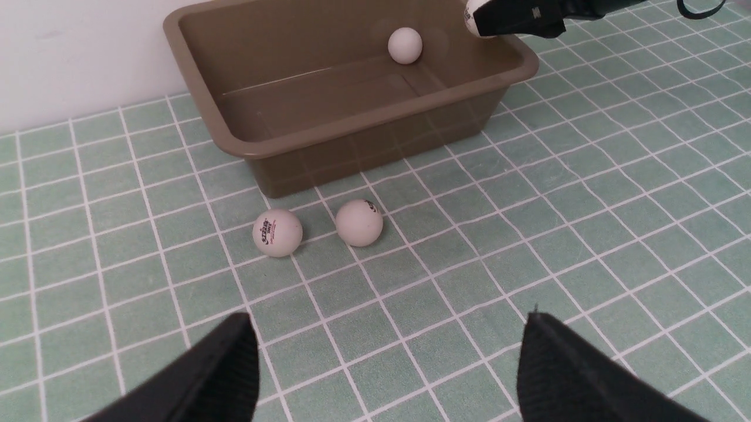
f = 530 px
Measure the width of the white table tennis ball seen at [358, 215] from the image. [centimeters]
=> Probably around 3.8 cm.
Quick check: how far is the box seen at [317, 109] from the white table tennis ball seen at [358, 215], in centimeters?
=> I'd say 18.7 cm.
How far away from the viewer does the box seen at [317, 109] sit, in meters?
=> Estimated at 0.566 m.
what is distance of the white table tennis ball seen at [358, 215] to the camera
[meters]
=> That's 0.426 m.
